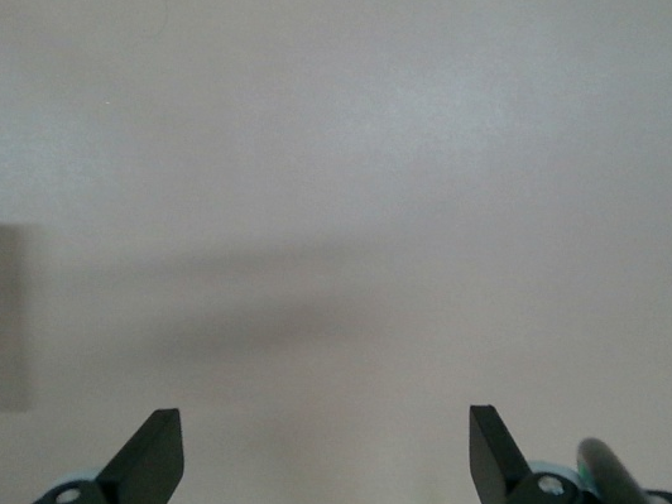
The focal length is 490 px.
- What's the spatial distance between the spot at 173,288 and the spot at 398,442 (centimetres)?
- I get 35.8 centimetres.
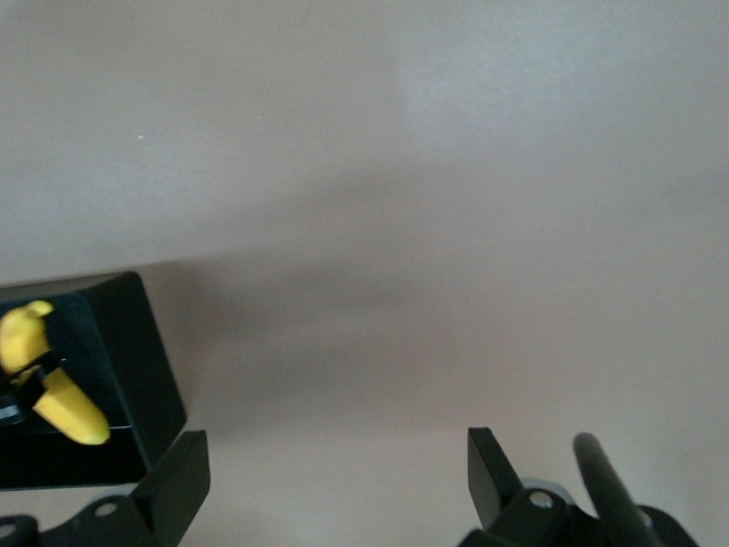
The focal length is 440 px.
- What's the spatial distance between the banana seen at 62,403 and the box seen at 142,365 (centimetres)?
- I get 9.2 centimetres.
